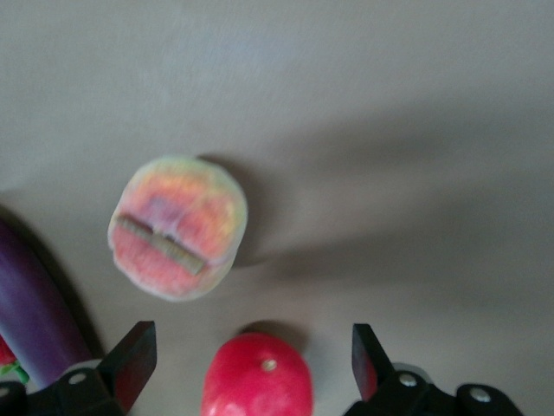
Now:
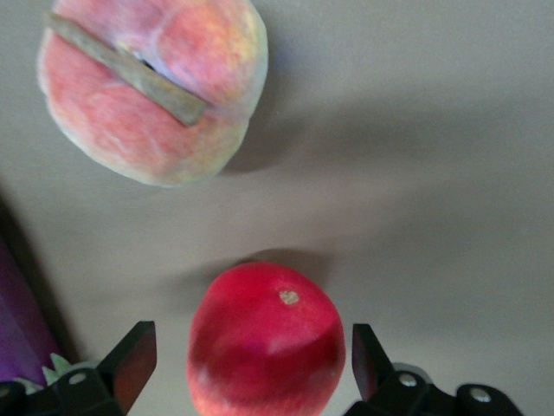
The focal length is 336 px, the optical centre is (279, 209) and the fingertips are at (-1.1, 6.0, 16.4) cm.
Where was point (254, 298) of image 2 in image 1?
[244, 366]
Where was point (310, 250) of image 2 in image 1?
[292, 320]
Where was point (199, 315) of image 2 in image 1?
[208, 376]
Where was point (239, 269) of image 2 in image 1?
[235, 342]
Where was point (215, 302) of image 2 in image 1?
[218, 368]
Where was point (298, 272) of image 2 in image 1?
[281, 340]
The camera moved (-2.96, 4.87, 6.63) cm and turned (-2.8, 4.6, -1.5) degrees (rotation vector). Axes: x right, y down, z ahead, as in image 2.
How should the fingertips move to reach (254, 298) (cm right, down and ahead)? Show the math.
In image 1: (244, 366)
Lens distortion: small
Without the rotation = (244, 366) rotated by (2.8, -4.6, 1.5) degrees = (214, 347)
Shift in y = 347 - 298 = 49 px
Pixels from centre = 347 - 209 = 138 px
Depth = (focal length · move down - pixels from centre · move ahead) / shift = (336 · 4.87 - 138 · 6.63) / 49 = (1636.32 - 914.94) / 49 = 721.38 / 49 = 14.7 cm
Right of the camera = (x - centre x) · depth / focal length = (254 - 279) · 14.7 / 336 = -1.1 cm
Down from the camera = (y - centre y) · depth / focal length = (298 - 209) · 14.7 / 336 = 3.9 cm
From the fingertips = (right, down, depth) - fingertips = (-1.1, 3.9, 14.7) - (-1.1, 6.0, 16.4) = (0.0, -2.1, -1.7) cm
Would closing now pinch that exact spot? no
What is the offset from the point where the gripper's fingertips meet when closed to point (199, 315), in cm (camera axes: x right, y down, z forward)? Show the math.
In image 1: (208, 376)
Lens distortion: small
Without the rotation = (208, 376) rotated by (2.8, -4.6, 1.5) degrees = (177, 357)
Shift in y = 357 - 315 = 42 px
Pixels from centre = 357 - 209 = 148 px
Depth = (focal length · move down - pixels from centre · move ahead) / shift = (336 · 4.87 - 148 · 6.63) / 42 = (1636.32 - 981.24) / 42 = 655.08 / 42 = 15.6 cm
Right of the camera = (x - centre x) · depth / focal length = (199 - 279) · 15.6 / 336 = -3.7 cm
Down from the camera = (y - centre y) · depth / focal length = (315 - 209) · 15.6 / 336 = 4.9 cm
From the fingertips = (right, down, depth) - fingertips = (-3.7, 4.9, 15.6) - (-1.1, 6.0, 16.4) = (-2.6, -1.1, -0.8) cm
Would closing now pinch that exact spot? maybe
